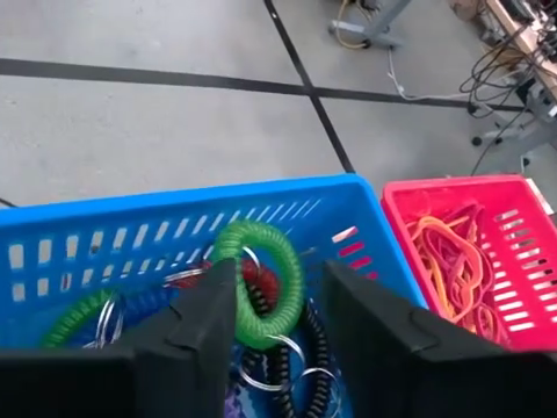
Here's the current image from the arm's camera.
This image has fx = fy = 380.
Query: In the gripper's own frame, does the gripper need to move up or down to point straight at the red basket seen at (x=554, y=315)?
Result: down
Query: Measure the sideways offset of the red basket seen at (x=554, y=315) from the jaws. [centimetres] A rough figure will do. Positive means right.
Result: +18
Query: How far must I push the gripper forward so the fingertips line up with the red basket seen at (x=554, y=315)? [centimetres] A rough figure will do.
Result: 10
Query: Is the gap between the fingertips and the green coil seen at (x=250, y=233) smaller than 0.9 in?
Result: No
